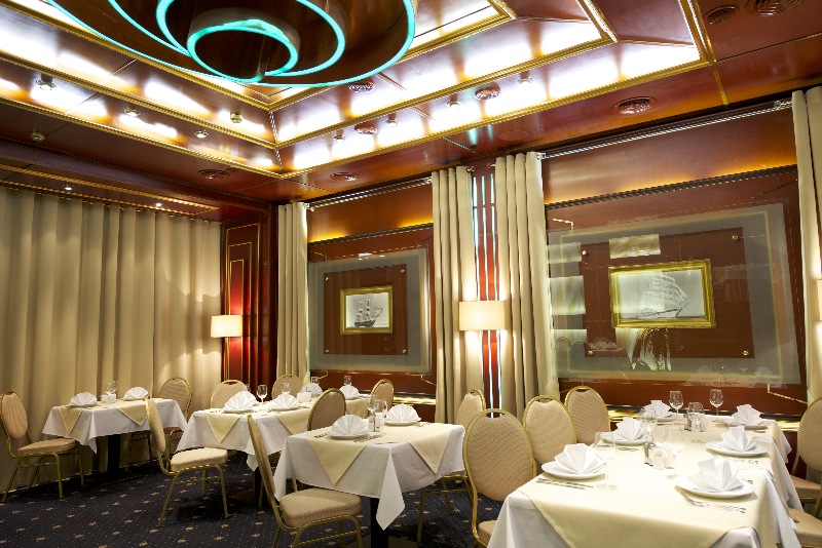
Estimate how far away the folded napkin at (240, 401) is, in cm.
469.5
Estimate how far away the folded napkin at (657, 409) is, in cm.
377.5
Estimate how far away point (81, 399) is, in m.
5.208
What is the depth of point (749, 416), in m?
3.409
